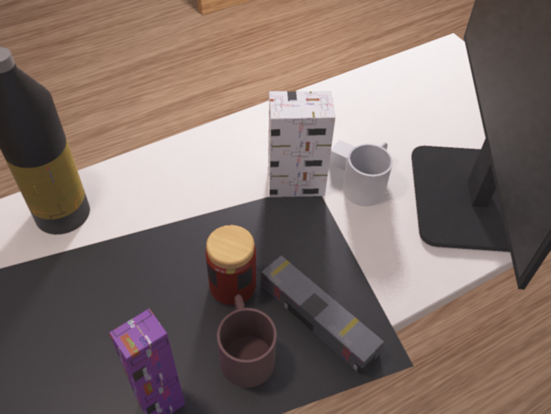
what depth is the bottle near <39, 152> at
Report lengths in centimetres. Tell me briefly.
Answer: About 80.8 cm.
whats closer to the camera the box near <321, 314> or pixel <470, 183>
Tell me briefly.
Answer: Looks like the box near <321, 314>.
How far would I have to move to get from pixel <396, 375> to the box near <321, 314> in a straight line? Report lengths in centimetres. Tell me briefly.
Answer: 82.7 cm
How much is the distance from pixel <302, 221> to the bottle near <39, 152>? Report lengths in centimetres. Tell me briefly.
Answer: Best guess: 40.9 cm.
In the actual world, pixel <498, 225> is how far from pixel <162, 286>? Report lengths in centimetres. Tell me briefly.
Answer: Around 54.2 cm, point to point.
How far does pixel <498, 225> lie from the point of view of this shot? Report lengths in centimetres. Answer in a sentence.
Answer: It's about 96.3 cm away.
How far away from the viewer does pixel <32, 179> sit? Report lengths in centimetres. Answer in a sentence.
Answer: It's 84.1 cm away.
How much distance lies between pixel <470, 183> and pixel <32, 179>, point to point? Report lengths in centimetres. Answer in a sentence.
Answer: I get 68.9 cm.
